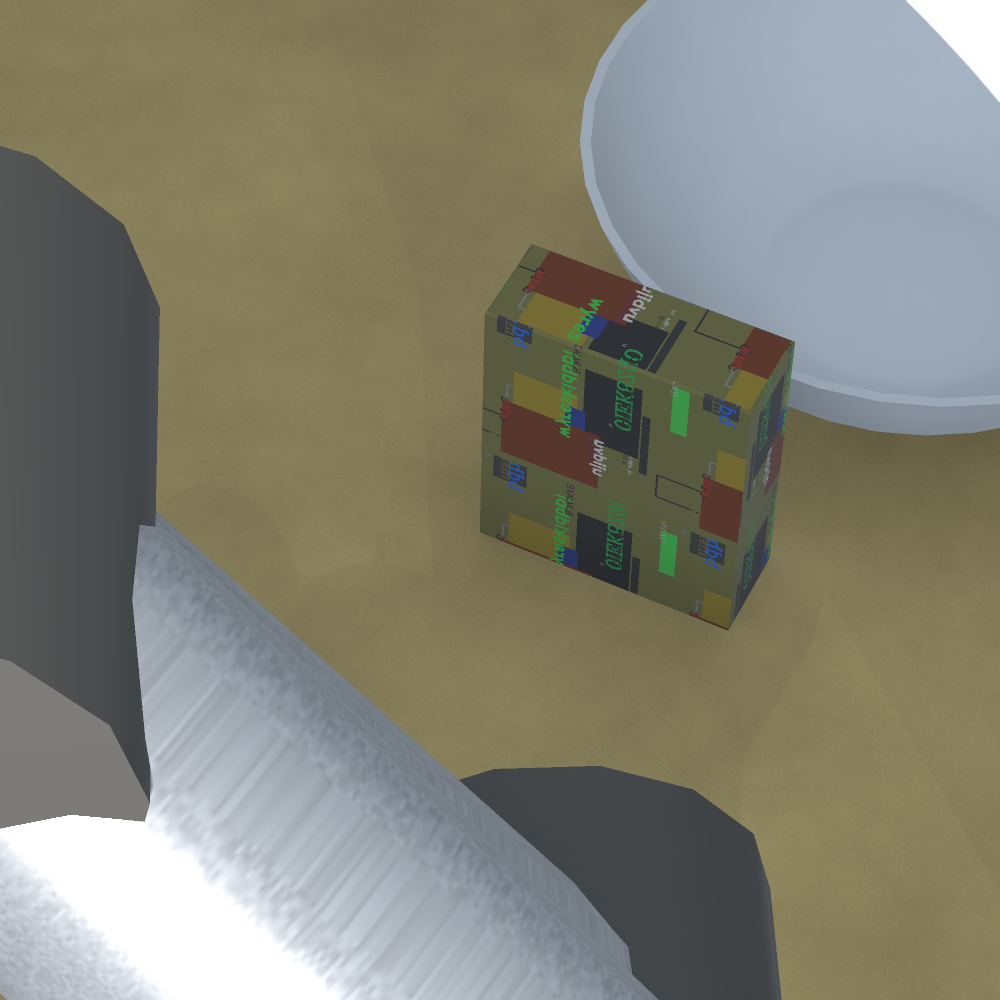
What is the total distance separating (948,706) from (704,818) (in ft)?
0.920

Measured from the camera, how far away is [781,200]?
1100 millimetres

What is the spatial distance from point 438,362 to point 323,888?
51.3cm

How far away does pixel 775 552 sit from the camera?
1.024 metres

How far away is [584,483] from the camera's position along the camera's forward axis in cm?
98.8

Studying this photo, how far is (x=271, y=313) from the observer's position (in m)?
1.076

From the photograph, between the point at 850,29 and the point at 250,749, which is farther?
the point at 850,29

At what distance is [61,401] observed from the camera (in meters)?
0.561

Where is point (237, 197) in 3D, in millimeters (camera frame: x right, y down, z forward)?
(-77, -88, 1104)

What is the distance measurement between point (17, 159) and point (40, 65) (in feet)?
1.851

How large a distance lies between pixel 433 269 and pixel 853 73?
13.9 cm

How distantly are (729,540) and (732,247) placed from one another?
0.450 feet

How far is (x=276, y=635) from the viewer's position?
0.592 metres

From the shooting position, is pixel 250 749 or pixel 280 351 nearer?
pixel 250 749

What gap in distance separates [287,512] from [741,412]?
15.1 centimetres

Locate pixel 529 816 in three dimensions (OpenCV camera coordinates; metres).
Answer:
(0.006, 0.059, 0.710)

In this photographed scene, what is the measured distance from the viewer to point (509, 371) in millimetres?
969

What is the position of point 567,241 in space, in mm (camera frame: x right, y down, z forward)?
(20, -75, 1095)

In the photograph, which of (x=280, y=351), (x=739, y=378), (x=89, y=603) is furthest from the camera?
(x=280, y=351)

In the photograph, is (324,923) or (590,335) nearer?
(324,923)

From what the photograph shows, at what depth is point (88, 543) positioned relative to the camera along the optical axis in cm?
55.1

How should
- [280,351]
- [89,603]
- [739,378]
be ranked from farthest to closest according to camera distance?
1. [280,351]
2. [739,378]
3. [89,603]

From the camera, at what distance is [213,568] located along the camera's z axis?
24.24 inches
